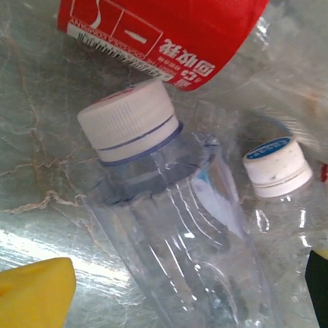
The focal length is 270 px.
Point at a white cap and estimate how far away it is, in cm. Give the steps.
Position in the image: (131, 122)
Opposite edges: (89, 141), (172, 105)
Apparent span = √((172 − 89)² + (141 − 105)²) = 90 px
Physical span ≈ 3.0 cm
Distance = focal length × physical span / apparent span = 270 × 3.0 / 90 = 9.0 cm
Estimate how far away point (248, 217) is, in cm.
16.9
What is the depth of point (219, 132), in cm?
14.5
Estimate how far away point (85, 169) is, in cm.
12.2
